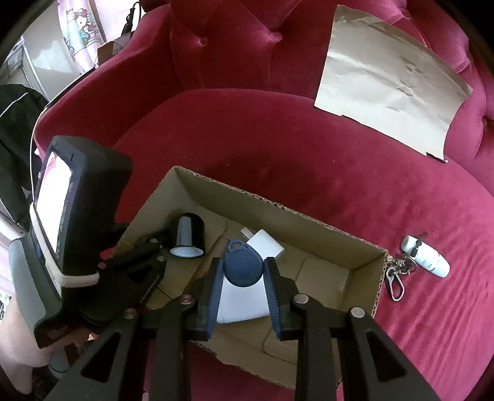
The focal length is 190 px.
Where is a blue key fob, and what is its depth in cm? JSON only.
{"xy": [242, 267], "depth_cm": 11.9}
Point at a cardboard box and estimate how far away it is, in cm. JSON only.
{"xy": [272, 213], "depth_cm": 15.5}
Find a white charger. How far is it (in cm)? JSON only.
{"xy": [240, 304], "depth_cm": 14.7}
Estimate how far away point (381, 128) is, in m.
0.26
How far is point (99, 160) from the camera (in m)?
0.06
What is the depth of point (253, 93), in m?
0.35
